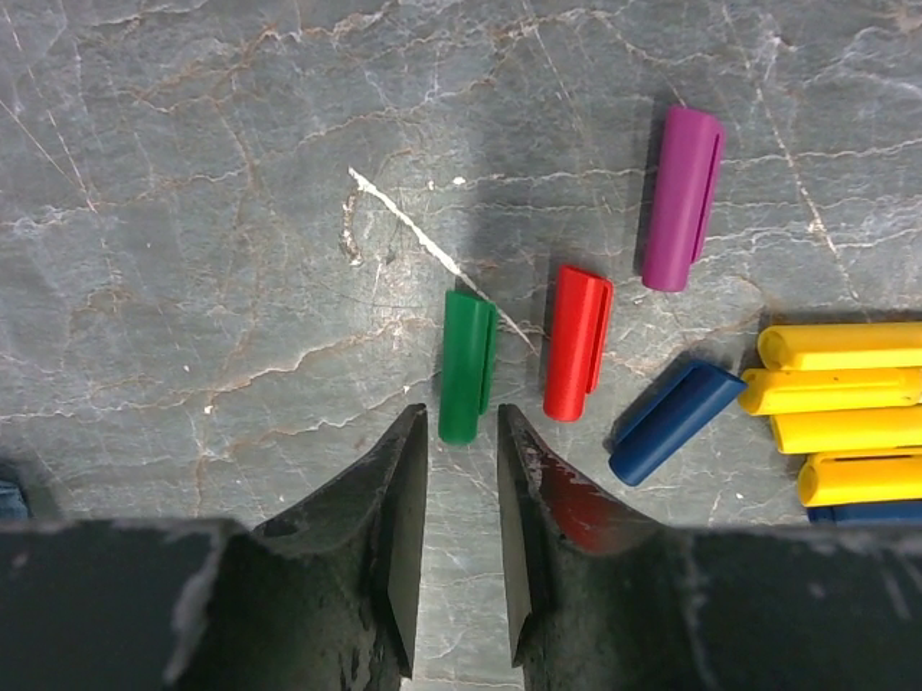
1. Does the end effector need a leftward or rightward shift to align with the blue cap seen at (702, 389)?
I'm going with right.
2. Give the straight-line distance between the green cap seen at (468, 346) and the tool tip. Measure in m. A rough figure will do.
I estimate 0.02 m.
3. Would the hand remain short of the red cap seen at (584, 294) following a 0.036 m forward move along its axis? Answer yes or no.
no
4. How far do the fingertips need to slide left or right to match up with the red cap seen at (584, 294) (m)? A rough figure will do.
It's 0.03 m to the right.
